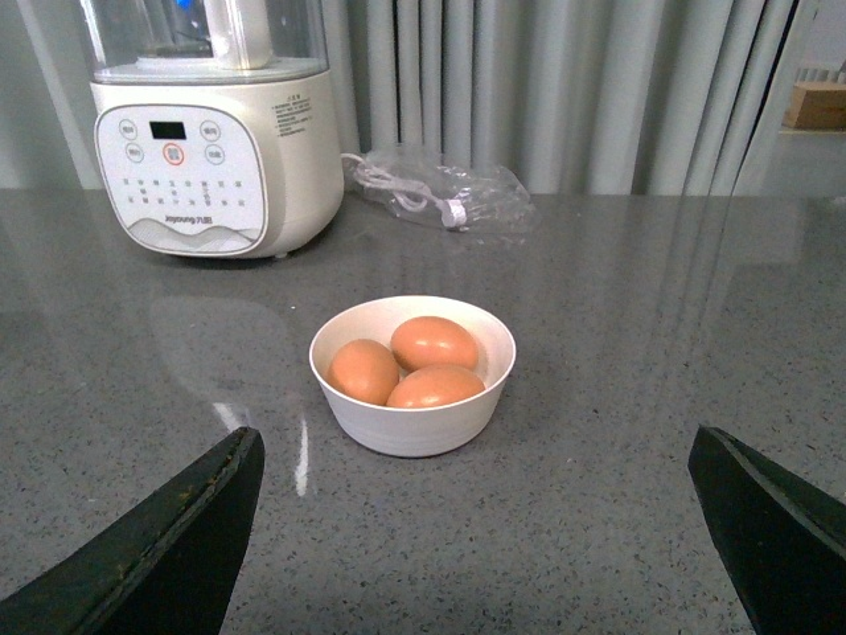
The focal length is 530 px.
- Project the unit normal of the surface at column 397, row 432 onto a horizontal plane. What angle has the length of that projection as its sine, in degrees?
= 75
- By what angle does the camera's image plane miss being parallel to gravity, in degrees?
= 29
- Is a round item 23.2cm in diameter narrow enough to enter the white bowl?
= Nope.
